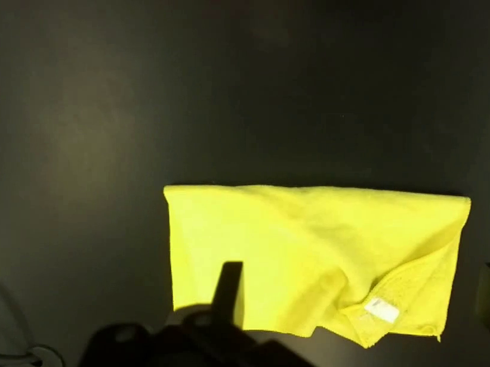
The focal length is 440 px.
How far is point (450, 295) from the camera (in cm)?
47.5
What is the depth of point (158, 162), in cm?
48.8
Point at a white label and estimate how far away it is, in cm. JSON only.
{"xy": [383, 311], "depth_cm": 47.0}
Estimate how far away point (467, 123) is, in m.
0.416
